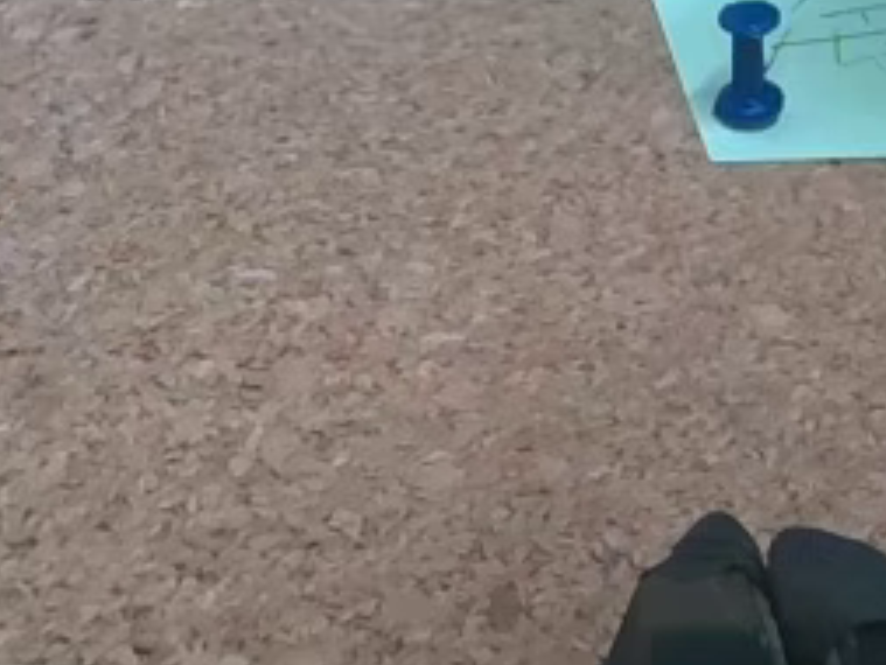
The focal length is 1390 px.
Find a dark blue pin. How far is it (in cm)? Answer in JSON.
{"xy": [747, 103], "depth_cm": 15.7}
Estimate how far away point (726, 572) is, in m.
0.093
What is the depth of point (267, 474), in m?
0.116
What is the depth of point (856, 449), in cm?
12.5
